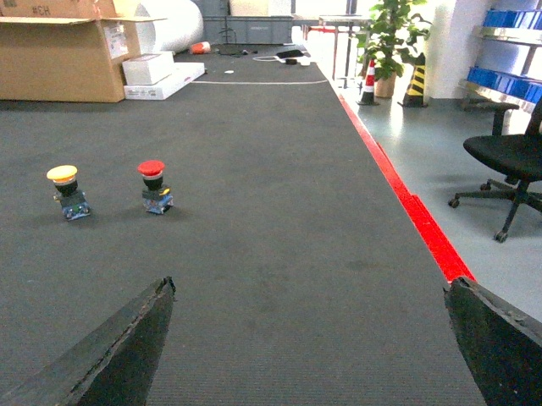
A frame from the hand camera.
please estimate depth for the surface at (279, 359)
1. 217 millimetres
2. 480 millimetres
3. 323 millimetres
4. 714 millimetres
3
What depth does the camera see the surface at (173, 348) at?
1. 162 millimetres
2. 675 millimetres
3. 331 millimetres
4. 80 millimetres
3
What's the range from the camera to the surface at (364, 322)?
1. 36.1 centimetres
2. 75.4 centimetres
1
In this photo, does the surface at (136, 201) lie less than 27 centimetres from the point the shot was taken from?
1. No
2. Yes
1
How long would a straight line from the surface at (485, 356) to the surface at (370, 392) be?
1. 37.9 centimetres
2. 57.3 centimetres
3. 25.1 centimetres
3
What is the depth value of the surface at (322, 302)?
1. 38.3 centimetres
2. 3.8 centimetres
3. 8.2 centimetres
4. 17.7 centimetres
1
